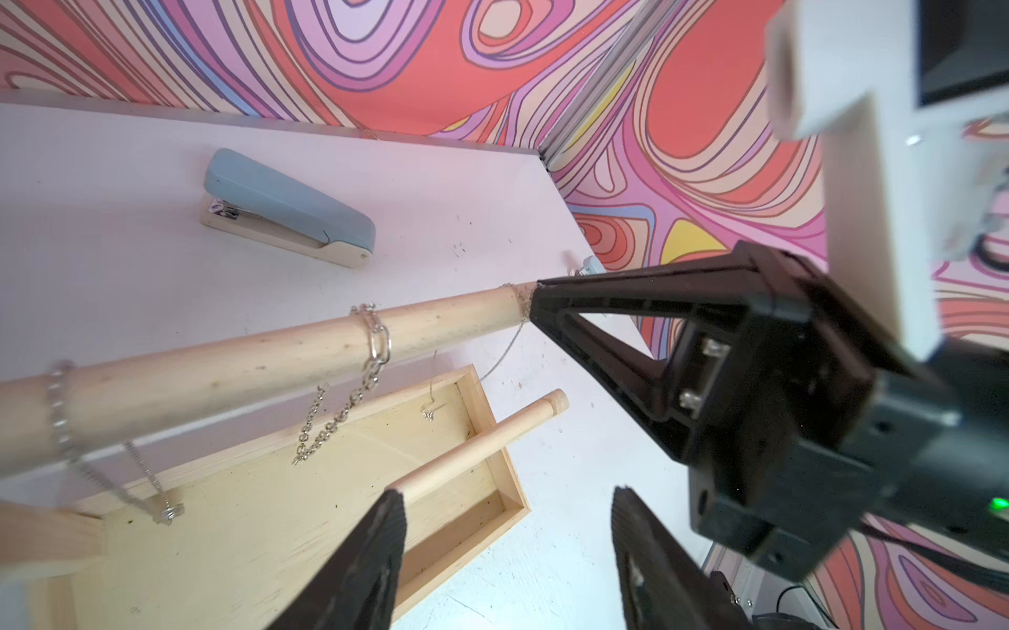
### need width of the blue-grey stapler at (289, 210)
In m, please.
approx. 0.068 m

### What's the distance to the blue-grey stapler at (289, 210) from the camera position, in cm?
approx. 33.0 cm

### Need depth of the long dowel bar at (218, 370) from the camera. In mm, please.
approx. 88 mm

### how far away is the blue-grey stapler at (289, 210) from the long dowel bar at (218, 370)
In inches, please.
approx. 11.5 in

